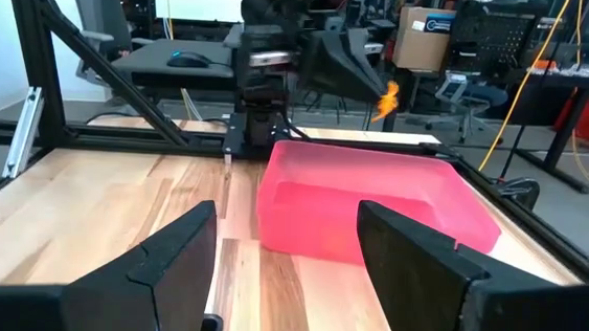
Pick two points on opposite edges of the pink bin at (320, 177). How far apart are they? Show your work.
True size ≈ 25.0 cm
Edge pixels: (259, 193), (496, 224)
Size in pixels = √((496 − 259)² + (224 − 193)²) = 239 px
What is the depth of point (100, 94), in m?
3.288
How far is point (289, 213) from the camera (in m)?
0.364
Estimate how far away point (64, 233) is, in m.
0.393
